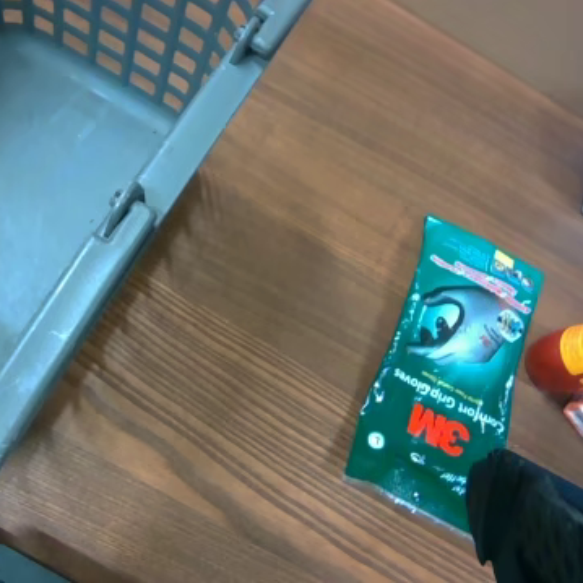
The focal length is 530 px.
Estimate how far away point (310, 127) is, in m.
0.57
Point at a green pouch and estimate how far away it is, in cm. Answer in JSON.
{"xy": [437, 406], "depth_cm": 47.2}
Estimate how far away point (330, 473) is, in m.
0.45
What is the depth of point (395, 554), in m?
0.44
